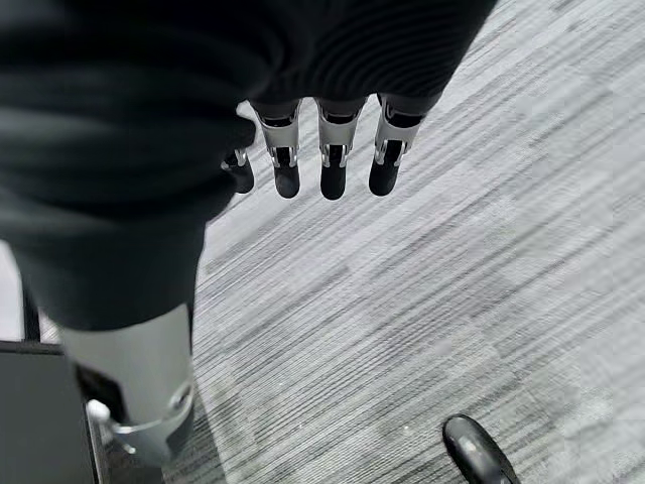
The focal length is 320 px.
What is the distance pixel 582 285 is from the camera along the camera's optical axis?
54.3 cm

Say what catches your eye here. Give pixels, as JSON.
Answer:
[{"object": "floor", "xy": [423, 292]}]

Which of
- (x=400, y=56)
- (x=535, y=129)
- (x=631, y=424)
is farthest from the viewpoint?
(x=535, y=129)

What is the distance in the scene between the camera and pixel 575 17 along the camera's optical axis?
2.229 feet

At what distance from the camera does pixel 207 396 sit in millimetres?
722

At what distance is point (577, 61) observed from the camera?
0.653 meters

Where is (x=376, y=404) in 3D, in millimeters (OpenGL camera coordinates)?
(132, -278, -601)

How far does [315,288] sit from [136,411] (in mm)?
644

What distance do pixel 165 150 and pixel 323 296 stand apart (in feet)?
2.156

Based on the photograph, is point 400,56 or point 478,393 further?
point 478,393

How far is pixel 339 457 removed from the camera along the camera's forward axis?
59.8cm

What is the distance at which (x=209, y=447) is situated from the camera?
68.8 centimetres

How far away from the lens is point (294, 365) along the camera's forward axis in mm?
674

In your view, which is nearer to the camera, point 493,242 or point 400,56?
point 400,56

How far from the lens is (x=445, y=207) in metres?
0.658

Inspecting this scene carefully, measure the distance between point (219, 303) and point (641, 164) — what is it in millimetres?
889

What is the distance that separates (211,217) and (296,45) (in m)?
0.040

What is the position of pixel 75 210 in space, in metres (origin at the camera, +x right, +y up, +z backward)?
(-0.033, 0.007, -0.046)
